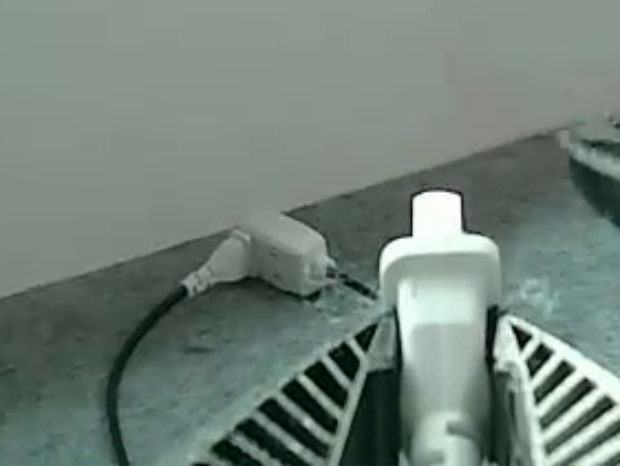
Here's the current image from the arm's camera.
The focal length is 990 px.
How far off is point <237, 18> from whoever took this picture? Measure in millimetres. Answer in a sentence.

From the lens, point <237, 18> is about 490 mm away.

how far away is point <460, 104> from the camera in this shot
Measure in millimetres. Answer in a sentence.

The estimated depth of point <460, 104> from the camera is 582 mm.

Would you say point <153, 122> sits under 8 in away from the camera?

Nope.

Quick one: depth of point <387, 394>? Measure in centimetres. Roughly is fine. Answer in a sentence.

Along the camera's viewing axis, point <387, 394> is 12 cm out.

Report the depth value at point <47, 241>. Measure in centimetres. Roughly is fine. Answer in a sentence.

The z-distance from the camera to point <47, 241> is 49 cm.

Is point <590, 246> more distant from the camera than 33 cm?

Yep.

